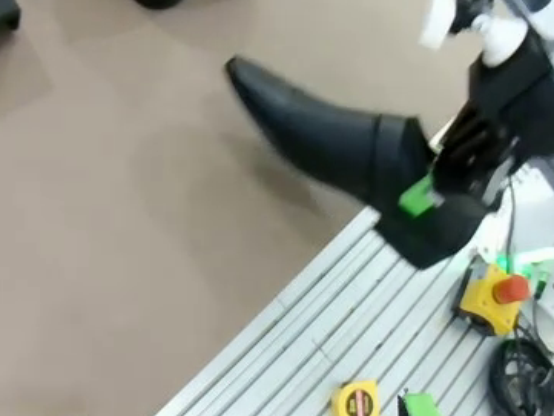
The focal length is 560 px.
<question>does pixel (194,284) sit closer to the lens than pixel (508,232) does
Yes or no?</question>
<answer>yes</answer>
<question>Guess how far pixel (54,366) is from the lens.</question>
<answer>41.8 cm</answer>
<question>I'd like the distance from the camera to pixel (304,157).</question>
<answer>48.9 cm</answer>
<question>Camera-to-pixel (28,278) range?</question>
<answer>43.2 cm</answer>
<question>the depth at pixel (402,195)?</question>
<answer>47.3 cm</answer>
